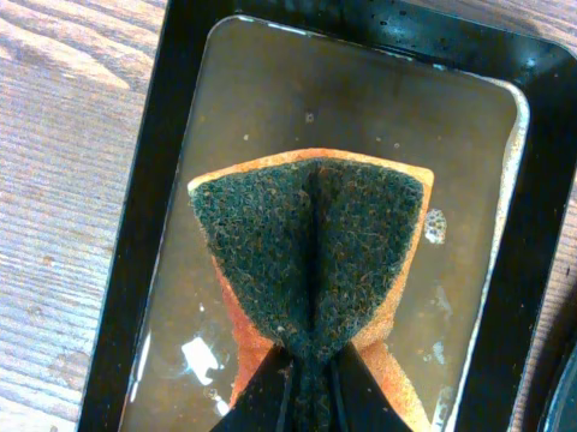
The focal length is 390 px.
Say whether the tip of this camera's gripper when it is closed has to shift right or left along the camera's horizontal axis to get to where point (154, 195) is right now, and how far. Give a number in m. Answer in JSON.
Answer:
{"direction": "left", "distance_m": 0.066}

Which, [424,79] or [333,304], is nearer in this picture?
[333,304]

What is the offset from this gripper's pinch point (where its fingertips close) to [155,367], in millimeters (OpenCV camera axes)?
(-73, 45, 110)

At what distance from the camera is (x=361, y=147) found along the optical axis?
7.85 inches

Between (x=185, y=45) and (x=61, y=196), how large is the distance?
0.330 feet

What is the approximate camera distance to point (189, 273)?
203mm

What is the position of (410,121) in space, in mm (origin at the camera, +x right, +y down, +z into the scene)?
(63, -49, 198)

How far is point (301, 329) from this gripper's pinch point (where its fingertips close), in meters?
0.02

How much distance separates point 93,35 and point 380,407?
219mm

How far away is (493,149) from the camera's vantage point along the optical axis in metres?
0.20

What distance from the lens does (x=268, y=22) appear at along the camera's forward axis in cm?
19.6

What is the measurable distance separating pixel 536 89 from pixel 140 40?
7.91 inches

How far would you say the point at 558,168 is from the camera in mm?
172

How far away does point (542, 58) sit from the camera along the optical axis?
0.548 ft

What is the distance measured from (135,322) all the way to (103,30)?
14.8 cm

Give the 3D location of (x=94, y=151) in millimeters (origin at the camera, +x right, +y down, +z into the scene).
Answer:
(-99, -33, 205)

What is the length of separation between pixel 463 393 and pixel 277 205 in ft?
0.58

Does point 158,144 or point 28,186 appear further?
point 28,186

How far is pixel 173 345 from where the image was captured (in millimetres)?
205

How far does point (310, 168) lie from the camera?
0.10 meters

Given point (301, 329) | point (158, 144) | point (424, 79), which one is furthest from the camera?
point (424, 79)

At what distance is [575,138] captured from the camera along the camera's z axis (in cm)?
16.5

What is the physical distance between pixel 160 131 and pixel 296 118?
0.217ft

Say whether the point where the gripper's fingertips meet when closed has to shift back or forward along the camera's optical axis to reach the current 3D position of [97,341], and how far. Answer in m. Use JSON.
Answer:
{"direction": "forward", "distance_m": 0.072}

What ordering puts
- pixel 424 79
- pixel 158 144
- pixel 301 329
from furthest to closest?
1. pixel 424 79
2. pixel 158 144
3. pixel 301 329

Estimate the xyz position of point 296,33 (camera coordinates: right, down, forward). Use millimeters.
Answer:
(4, -92, 197)
